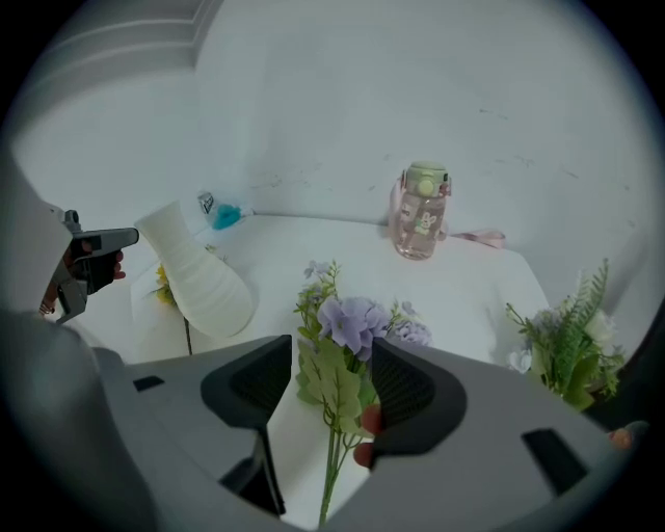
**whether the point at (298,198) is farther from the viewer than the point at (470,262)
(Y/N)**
Y

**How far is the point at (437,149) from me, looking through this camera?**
26.6cm

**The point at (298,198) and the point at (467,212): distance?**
51.2cm

